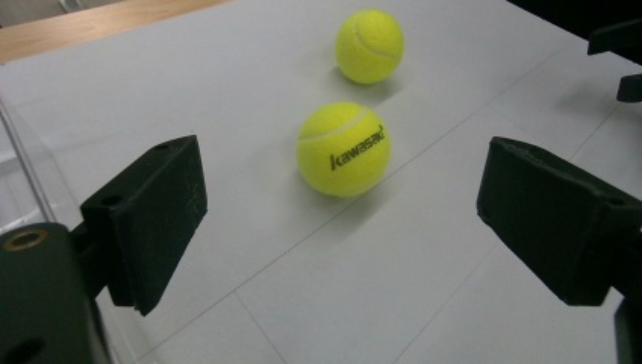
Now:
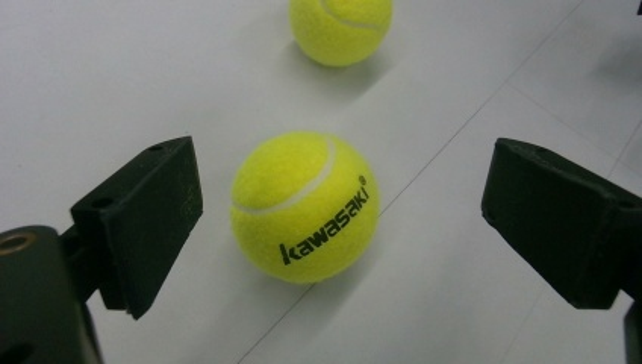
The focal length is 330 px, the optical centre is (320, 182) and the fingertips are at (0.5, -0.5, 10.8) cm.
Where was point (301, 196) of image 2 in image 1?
[345, 127]
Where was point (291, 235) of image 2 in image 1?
[338, 149]
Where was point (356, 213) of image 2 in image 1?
[376, 142]
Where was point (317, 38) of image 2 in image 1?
[353, 61]
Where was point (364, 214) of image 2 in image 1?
[381, 146]
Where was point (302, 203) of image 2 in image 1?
[345, 131]
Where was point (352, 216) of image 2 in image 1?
[374, 143]
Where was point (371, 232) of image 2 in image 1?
[385, 161]
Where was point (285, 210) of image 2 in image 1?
[335, 134]
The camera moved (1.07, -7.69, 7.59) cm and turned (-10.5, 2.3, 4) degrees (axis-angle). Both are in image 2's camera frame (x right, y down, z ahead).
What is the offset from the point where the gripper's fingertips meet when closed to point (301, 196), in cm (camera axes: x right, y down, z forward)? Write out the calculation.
In image 1: (345, 127)
Lens distortion: small
Without the rotation = (345, 127) rotated by (10.5, -2.3, -4) degrees = (326, 61)
Shift in y = 61 − 196 = -135 px
Pixels from centre = 61 − 182 = -121 px
Depth = (focal length × move down − pixels from centre × move ahead) / shift = (330 × (-7.69) − (-121) × 7.59) / (-135) = (-2537.7 − (-918.39)) / (-135) = -1619.31 / (-135) = 12.0 cm
Right of the camera = (x − centre x) × depth / focal length = (301 − 320) × 12.0 / 330 = -0.7 cm
Down from the camera = (y − centre y) × depth / focal length = (196 − 182) × 12.0 / 330 = 0.5 cm
From the fingertips = (right, down, depth) − fingertips = (-0.7, 0.5, 12.0) − (0.5, -0.5, 10.8) = (-1.2, 1.0, 1.2) cm
If I closed now, would that point be between the fingertips? maybe
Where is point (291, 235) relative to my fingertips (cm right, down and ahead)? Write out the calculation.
In image 1: (338, 149)
Lens distortion: small
Without the rotation = (338, 149) rotated by (10.5, -2.3, -4) degrees = (321, 85)
Shift in y = 85 − 235 = -150 px
Pixels from centre = 85 − 182 = -97 px
Depth = (focal length × move down − pixels from centre × move ahead) / shift = (330 × (-7.69) − (-97) × 7.59) / (-150) = (-2537.7 − (-736.23)) / (-150) = -1801.47 / (-150) = 12.0 cm
Right of the camera = (x − centre x) × depth / focal length = (291 − 320) × 12.0 / 330 = -1.1 cm
Down from the camera = (y − centre y) × depth / focal length = (235 − 182) × 12.0 / 330 = 1.9 cm
From the fingertips = (right, down, depth) − fingertips = (-1.1, 1.9, 12.0) − (0.5, -0.5, 10.8) = (-1.6, 2.4, 1.2) cm
If I closed now, would that point be between the fingertips? no
